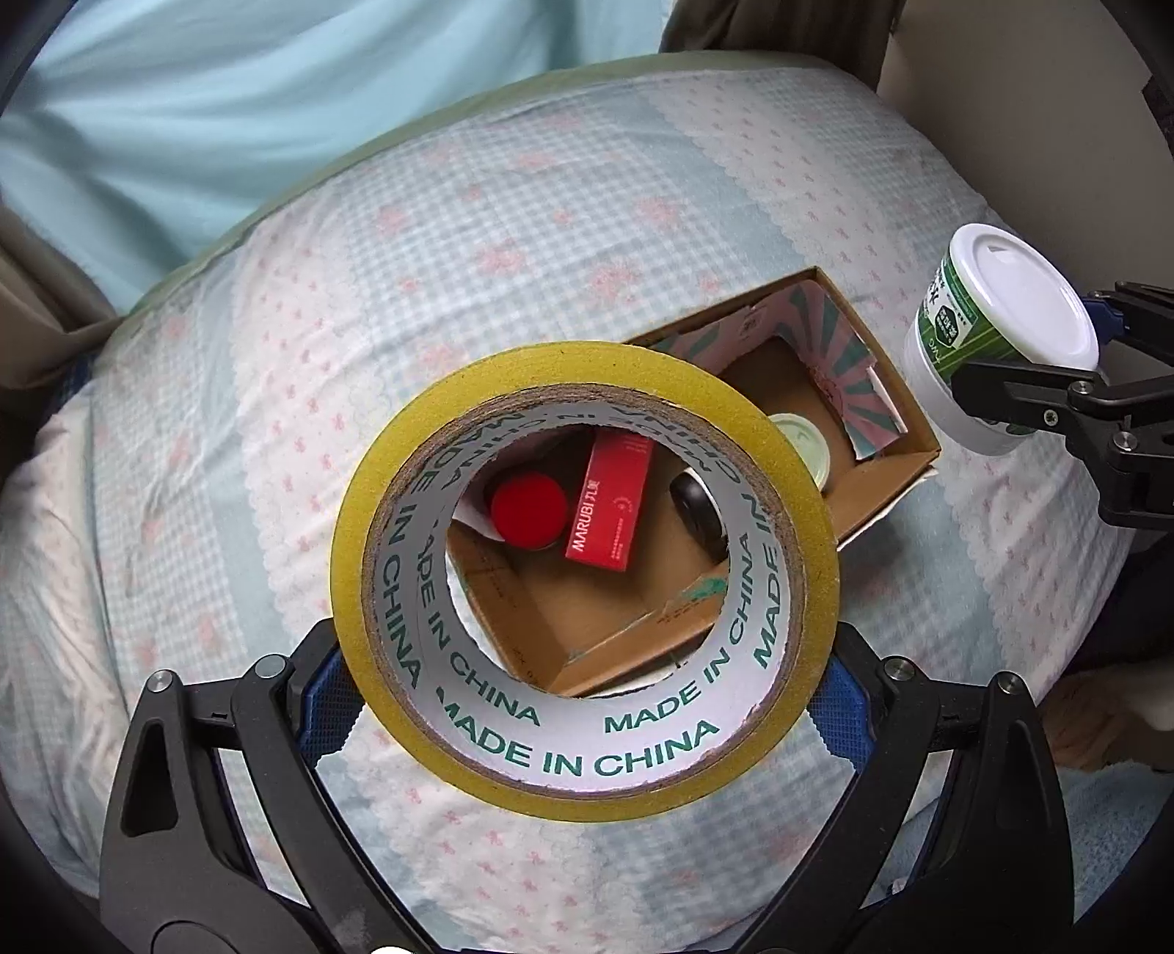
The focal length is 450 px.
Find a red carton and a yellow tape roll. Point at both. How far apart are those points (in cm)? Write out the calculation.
Red carton: pixel (621, 455), depth ≈ 30.9 cm
Yellow tape roll: pixel (650, 750), depth ≈ 8.4 cm
Difference across the image ≈ 6.4 cm
Depth difference = 30.9 - 8.4 = 22.5 cm
Distance = √(difference across the image² + depth difference²) = √(6.4² + 22.5²) = 23.4 cm
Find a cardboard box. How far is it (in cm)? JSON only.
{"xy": [569, 627], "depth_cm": 31.4}
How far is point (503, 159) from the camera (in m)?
0.44
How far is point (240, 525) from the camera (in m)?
0.34
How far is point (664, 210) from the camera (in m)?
0.41
